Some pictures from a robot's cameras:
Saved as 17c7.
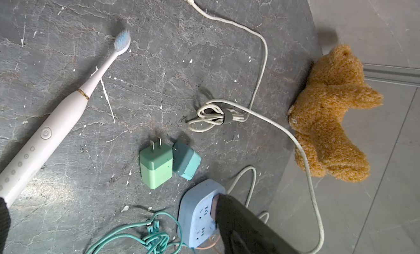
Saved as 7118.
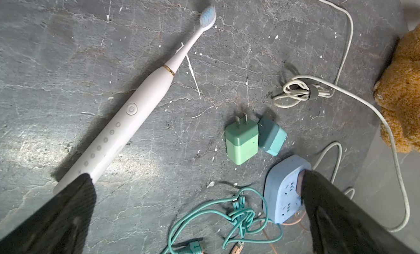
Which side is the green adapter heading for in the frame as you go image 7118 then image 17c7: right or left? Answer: left
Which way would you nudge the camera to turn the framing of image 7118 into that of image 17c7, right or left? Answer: right
